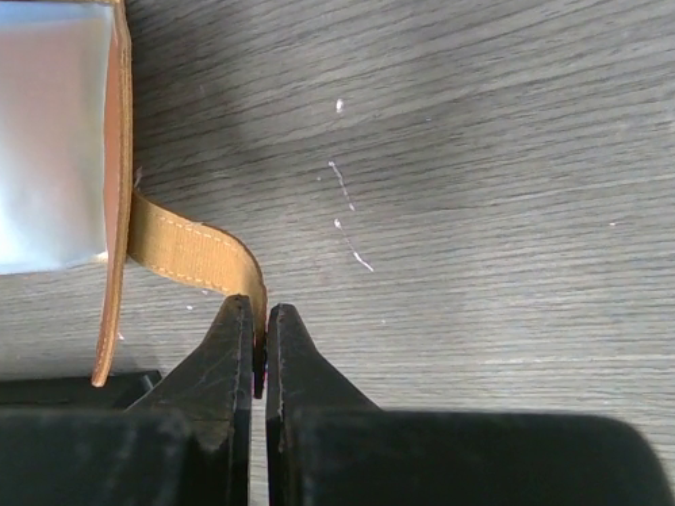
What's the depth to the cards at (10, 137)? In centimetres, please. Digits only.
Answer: 16.5
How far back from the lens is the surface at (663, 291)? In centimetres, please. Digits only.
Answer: 16.7
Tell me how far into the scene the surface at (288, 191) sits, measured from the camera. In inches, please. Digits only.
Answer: 7.6
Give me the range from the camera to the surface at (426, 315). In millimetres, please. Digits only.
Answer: 195
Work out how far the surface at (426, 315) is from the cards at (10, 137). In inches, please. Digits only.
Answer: 5.6
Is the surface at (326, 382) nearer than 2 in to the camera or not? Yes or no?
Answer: no
